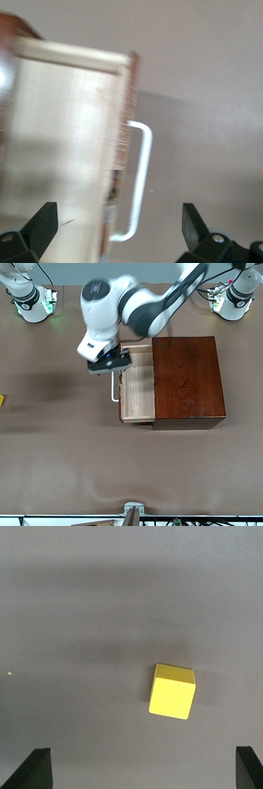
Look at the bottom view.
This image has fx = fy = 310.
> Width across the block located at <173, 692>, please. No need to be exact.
52 mm.
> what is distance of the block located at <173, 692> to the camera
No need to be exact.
378 mm.
